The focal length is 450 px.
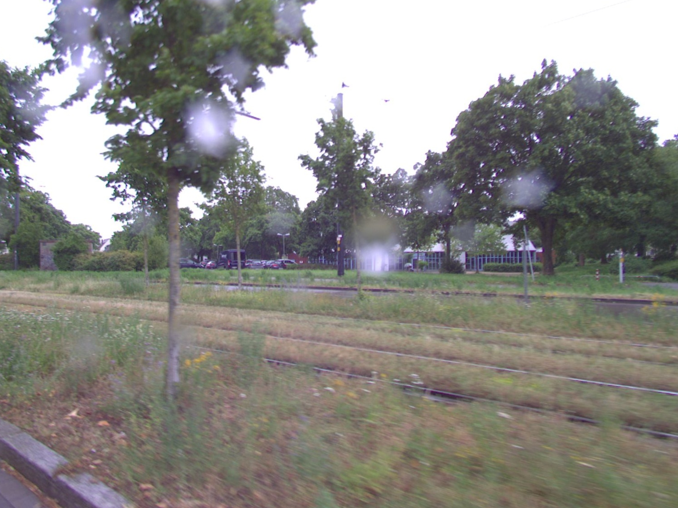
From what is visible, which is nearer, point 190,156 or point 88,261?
point 190,156

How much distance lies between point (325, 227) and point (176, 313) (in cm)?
3755

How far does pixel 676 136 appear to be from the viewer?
213ft

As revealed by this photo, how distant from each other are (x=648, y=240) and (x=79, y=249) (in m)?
54.2

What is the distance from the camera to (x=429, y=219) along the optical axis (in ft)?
114

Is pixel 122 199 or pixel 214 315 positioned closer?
pixel 214 315

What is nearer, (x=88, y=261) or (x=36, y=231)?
(x=88, y=261)

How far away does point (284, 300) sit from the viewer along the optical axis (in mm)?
13899

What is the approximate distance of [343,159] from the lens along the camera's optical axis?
43.9ft

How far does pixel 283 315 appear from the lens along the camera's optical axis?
39.0 feet

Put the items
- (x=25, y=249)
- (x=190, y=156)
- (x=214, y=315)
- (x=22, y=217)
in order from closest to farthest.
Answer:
(x=190, y=156)
(x=214, y=315)
(x=25, y=249)
(x=22, y=217)

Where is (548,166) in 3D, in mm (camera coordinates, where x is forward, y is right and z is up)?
(24365, 10736, 4407)

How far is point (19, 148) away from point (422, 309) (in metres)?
9.94

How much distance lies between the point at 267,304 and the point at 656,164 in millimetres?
23806

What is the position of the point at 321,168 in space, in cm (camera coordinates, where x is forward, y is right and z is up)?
(1435, -57, 264)

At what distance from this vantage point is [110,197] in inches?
768

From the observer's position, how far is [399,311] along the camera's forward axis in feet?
37.1

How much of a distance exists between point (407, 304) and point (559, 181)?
914 inches

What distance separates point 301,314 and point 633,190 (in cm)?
2197

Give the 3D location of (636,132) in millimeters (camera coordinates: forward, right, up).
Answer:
(24864, 15351, 6158)

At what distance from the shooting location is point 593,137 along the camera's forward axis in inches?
976

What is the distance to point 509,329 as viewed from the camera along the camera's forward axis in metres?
9.42

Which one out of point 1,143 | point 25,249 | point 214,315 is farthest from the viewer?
point 25,249
